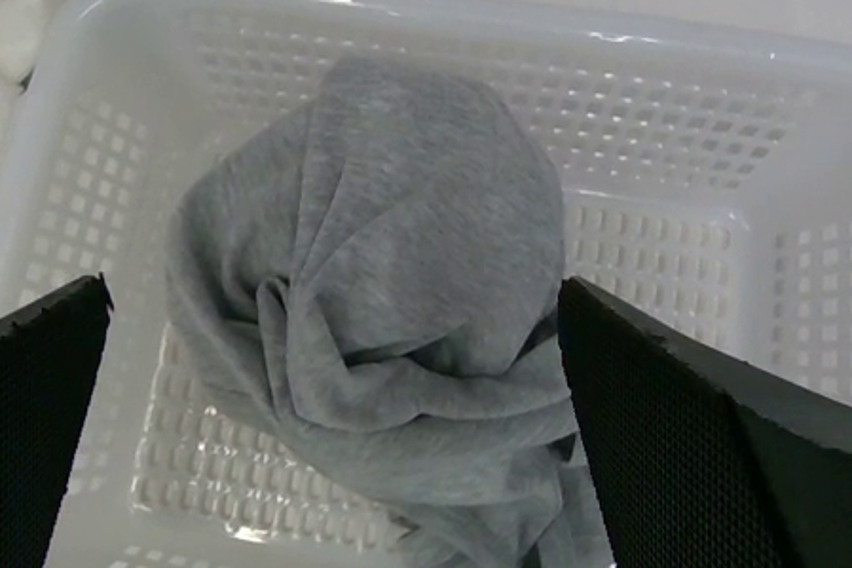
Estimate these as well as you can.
A puck slides from the white basket at (756, 185) horizontally toward the right border of the image. Will it go over the image's central vertical line?
(a) yes (b) no
b
If the image were mistakenly rotated a full 360 degrees, which side of centre would the white basket at (756, 185) land on, left or right?
(a) left (b) right
b
